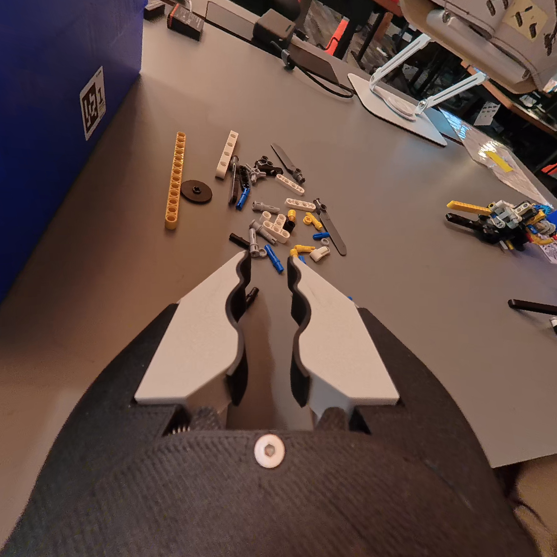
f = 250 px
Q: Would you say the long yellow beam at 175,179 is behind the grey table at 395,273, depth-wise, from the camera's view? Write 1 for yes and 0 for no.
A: 0
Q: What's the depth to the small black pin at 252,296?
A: 16.3 centimetres
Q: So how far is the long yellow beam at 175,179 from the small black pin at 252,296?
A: 10.9 centimetres
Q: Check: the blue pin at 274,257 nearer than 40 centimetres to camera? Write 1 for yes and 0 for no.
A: 1
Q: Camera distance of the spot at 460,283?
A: 28.1 centimetres
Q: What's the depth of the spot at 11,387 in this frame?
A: 10.0 centimetres
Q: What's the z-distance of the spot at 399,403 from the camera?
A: 6.3 centimetres
